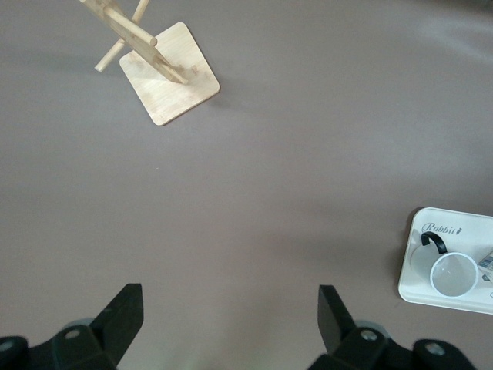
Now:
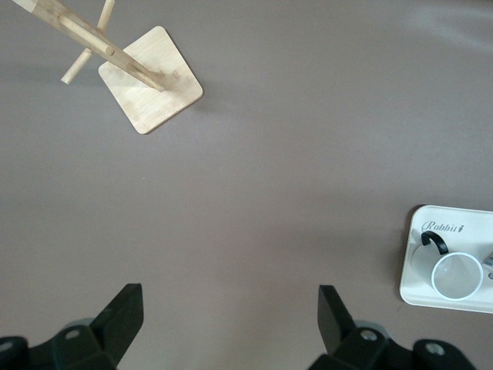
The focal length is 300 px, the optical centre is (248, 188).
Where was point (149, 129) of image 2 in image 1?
[166, 121]
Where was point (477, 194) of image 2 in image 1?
[475, 199]
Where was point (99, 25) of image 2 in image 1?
[134, 18]
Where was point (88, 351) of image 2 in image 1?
on the gripper
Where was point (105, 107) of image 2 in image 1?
[124, 98]
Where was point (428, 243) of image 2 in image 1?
[428, 243]
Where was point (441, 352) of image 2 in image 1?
on the gripper
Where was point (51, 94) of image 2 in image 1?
[71, 82]
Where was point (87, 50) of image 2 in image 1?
[121, 41]
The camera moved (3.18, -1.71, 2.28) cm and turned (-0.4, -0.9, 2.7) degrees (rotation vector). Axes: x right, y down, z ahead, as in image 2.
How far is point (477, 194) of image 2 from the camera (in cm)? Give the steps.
In image 1: (475, 199)
Lens distortion: small
With the camera's turn undone = (475, 199) rotated by (0.4, 0.9, -2.7) degrees = (483, 186)
Parallax in y = 186 - 194 = -8 px, too small to triangulate
Estimated depth ~ 62.0 cm
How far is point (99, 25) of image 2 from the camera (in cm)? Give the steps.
In image 1: (134, 18)
Lens distortion: small
With the camera's turn undone = (134, 18) rotated by (0.4, 0.9, -2.7) degrees = (131, 22)
Parallax in x = 131 - 99 = 32 px
Pixels from centre = 131 - 248 = -117 px
Depth = (focal length * move right - pixels from centre * move ahead) / parallax = (300 * 3.18 - (-117) * 2.28) / 32 = (954 - (-266.76)) / 32 = 1220.76 / 32 = 38.1 cm
